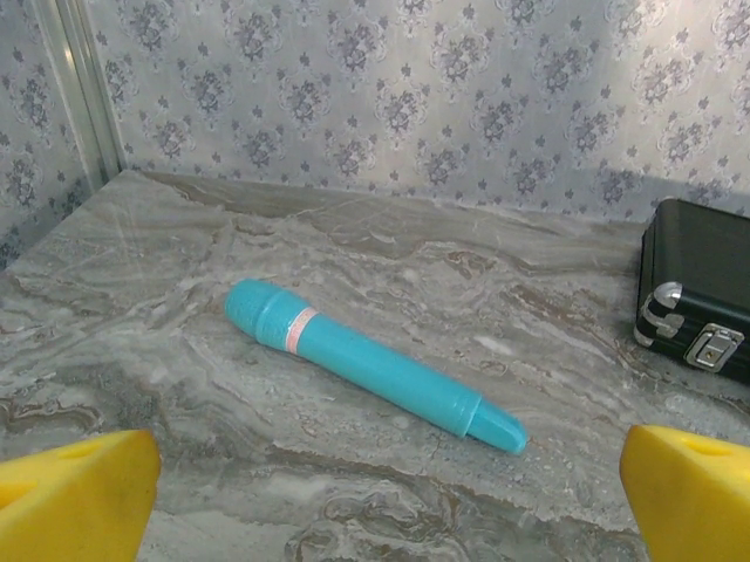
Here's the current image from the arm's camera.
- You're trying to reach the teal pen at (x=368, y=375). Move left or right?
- Left.
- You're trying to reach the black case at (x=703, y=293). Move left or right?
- Right.
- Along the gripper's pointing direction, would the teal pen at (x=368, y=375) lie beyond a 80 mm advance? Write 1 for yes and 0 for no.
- 1
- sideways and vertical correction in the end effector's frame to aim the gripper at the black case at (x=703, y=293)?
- Right by 9.8 in, then down by 3.5 in.
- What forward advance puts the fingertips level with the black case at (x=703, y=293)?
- 9.9 in.
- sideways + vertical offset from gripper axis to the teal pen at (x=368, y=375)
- Left by 0.5 in, then down by 4.8 in.
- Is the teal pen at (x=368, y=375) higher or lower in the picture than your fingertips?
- Higher.
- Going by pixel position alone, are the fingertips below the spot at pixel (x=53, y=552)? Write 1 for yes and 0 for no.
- 0.
